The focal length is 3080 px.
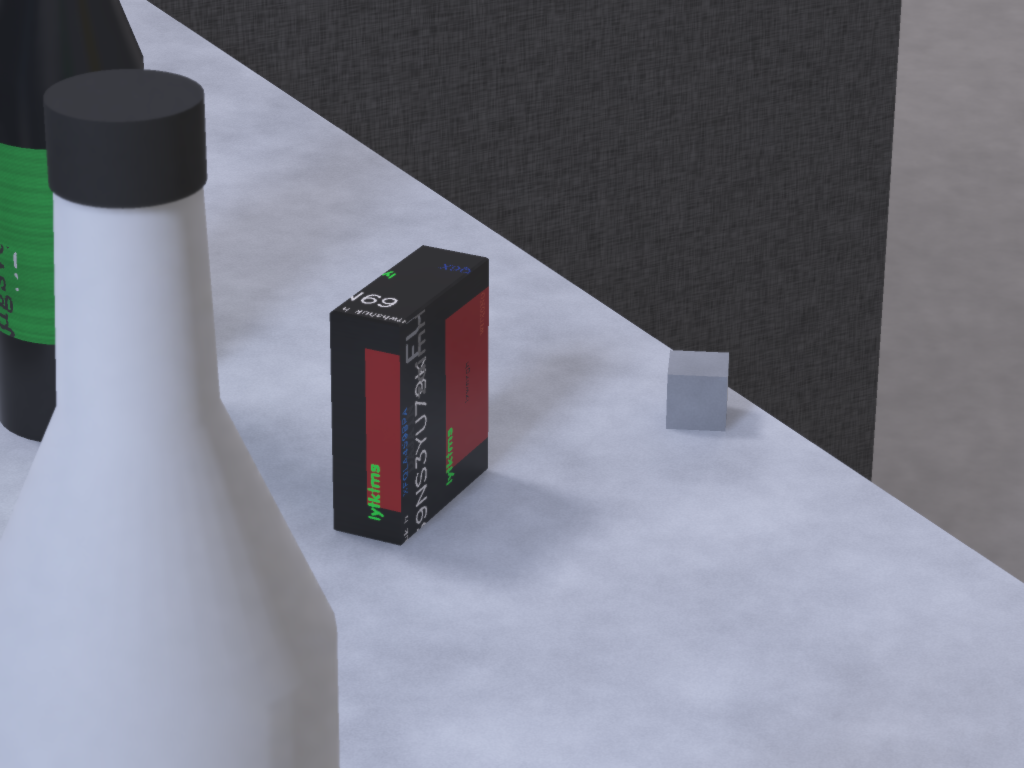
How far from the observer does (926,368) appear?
3384 millimetres

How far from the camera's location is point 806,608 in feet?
3.350

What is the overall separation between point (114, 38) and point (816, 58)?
46.97 inches

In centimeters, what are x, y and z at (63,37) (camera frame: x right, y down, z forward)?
(-15.6, -12.1, 107.2)

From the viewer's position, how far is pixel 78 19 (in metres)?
1.073

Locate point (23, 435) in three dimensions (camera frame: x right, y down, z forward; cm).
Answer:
(-18.0, 1.9, 113.5)

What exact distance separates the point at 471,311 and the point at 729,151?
1154 millimetres

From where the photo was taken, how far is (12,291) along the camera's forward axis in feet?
3.646

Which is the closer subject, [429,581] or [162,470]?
[162,470]

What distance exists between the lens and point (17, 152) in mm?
1086

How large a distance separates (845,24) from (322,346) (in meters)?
1.080

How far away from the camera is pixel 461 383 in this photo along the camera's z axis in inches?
42.44

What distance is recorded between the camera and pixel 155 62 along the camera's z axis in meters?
1.526

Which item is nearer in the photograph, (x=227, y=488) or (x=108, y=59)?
(x=227, y=488)

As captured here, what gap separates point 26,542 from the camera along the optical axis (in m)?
0.599

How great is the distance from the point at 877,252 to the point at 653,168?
8.93 inches

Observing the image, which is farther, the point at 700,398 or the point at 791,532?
the point at 700,398

